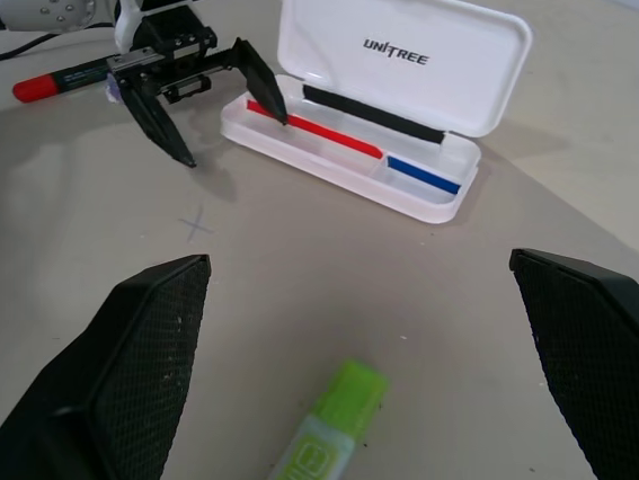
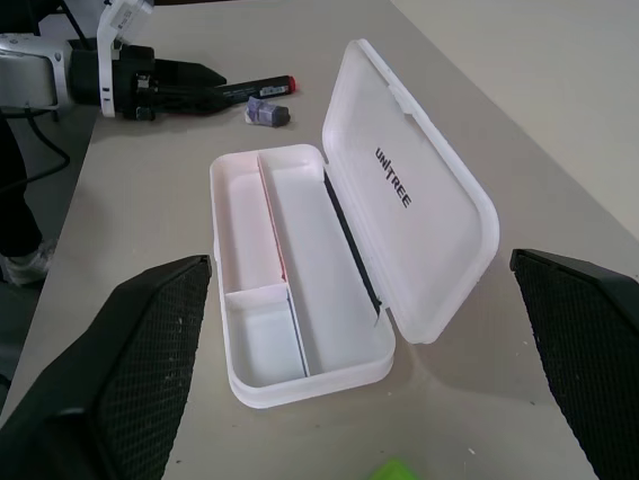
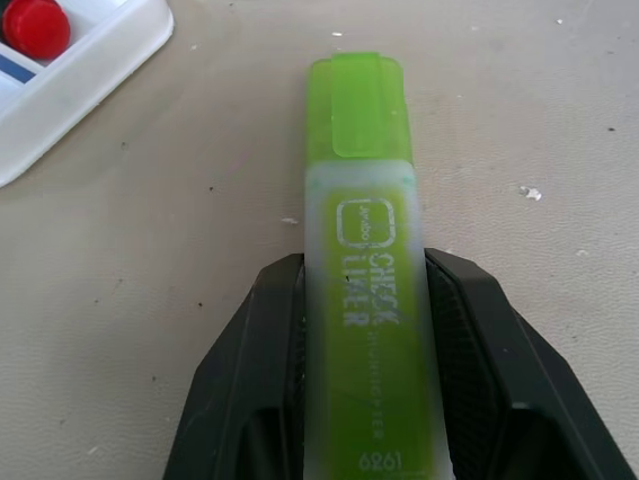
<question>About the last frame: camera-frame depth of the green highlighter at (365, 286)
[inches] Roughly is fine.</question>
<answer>Close to 3 in.</answer>
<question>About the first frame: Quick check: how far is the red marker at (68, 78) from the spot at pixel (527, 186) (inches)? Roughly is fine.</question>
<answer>Approximately 15 in.</answer>
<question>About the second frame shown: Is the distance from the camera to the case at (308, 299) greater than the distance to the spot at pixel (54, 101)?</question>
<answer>no</answer>
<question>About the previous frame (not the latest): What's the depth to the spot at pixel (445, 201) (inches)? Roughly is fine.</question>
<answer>Approximately 8 in.</answer>
